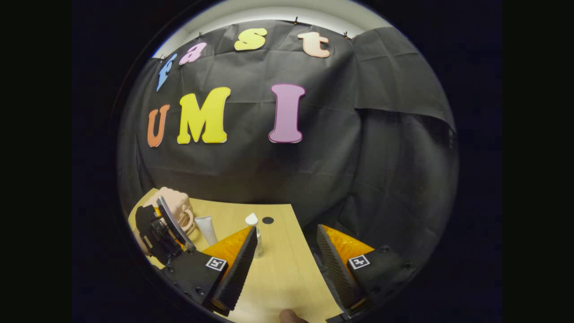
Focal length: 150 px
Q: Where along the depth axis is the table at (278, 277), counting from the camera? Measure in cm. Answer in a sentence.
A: The estimated depth of the table at (278, 277) from the camera is 36.9 centimeters.
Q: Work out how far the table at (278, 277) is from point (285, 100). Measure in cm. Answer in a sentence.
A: From the table at (278, 277) to point (285, 100) it is 85.3 centimeters.
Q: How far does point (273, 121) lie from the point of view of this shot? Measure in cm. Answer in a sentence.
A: From where the picture was taken, point (273, 121) is about 68.4 centimeters away.
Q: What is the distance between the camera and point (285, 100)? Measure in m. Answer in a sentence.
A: Point (285, 100) sits 0.653 meters from the camera.
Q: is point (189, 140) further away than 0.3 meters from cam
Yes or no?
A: Yes.
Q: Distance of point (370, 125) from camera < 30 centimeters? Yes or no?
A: No.
